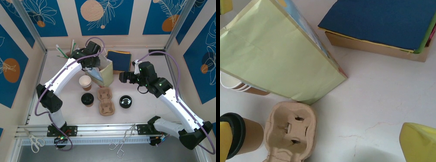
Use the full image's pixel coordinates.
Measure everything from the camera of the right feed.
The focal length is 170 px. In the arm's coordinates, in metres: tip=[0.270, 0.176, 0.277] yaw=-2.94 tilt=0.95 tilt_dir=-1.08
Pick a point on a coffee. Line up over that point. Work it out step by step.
Coffee: at (249, 133)
Spot straight below the gripper: (368, 143)
Gap right in the image: about -0.225 m
Gap up in the image: about 0.018 m
Image right, in the arm's axes = (cos(yaw), sin(yaw)) = (cos(-2.94), sin(-2.94)) = (-0.980, -0.200)
Image up, in the arm's axes = (-sin(yaw), cos(yaw)) = (0.200, -0.980)
Move = gap right * image right + gap up * image up = -0.225 * (-0.980, -0.200) + 0.018 * (0.200, -0.980) = (0.224, 0.027) m
Goal = tip + move = (0.270, 0.176) + (0.224, 0.027) = (0.494, 0.203) m
Distance to move = sqrt(0.224^2 + 0.027^2) = 0.226 m
Lined up before moving (within 0.02 m)? 0.226 >= 0.02, so no
